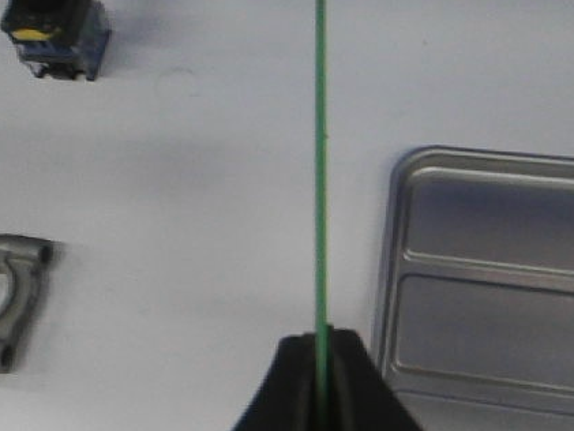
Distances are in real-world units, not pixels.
Q1. Judging from the image, how far is the point at (14,109) from the point at (29,276)? No need to be exact.
A1. 9 cm

Q2. Between the point at (349,169) and the point at (495,370), what's the distance? No need to be exact.
A2. 10 cm

Q3. Please tell me whether the point at (14,109) or the point at (507,154) is farther from the camera.
A3. the point at (14,109)

Q4. Tell me which of the point at (134,47) and the point at (349,169) sits nearer to the lens.
A4. the point at (349,169)

Q5. What depth does the camera see the point at (75,220) at? No need to be exact.
A5. 28 cm

Q6. Can you tell if the point at (29,276) is more than 13 cm away from the camera?
A6. yes

Q7. Let me check the distance from the point at (75,220) to the point at (134,47). No need to be exact.
A7. 9 cm

Q8. Say the depth of the point at (495,370). No need to be exact.
A8. 24 cm

